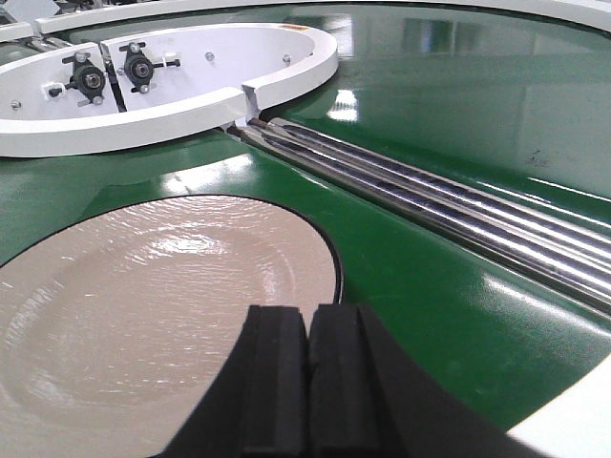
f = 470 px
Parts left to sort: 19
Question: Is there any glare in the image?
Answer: Yes, bright reflections show on the glossy green surface.

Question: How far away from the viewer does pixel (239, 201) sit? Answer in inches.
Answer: 13.9

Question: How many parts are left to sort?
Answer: 19 parts

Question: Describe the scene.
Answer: A flat, round beige piece lies on a glossy green surface, near a set of parallel metallic strips. A curved white structure with two dark round fittings is at the upper left, and dark gripper fingers reach in from the bottom.

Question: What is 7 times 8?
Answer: 56

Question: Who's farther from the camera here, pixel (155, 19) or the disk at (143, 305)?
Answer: pixel (155, 19)

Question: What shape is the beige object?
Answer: Flat and round

